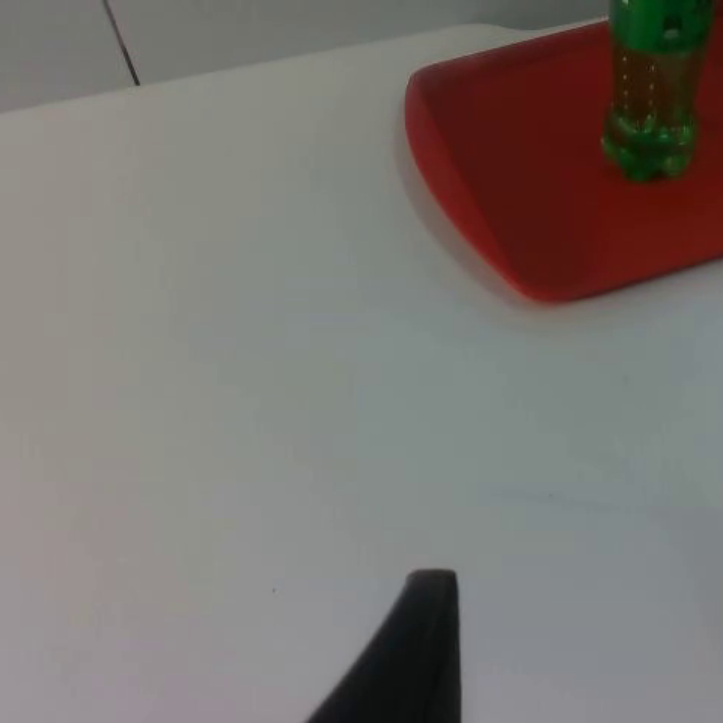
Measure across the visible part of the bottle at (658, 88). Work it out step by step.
Real size ≈ 5.0 cm
Opposite edges: (613, 86), (696, 91)
Size in pixels = √((696 − 613)² + (91 − 86)²) = 83 px
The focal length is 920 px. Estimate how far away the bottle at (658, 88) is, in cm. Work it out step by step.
Depth = focal length × real size ÷ size in pixels = 920 × 5.0 ÷ 83 = 55.4 cm
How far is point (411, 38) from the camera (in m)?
0.732
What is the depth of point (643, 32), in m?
0.520
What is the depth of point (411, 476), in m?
0.471
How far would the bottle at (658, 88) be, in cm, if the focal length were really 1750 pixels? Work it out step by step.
Depth = focal length × real size ÷ size in pixels = 1750 × 5.0 ÷ 83 = 105.4 cm
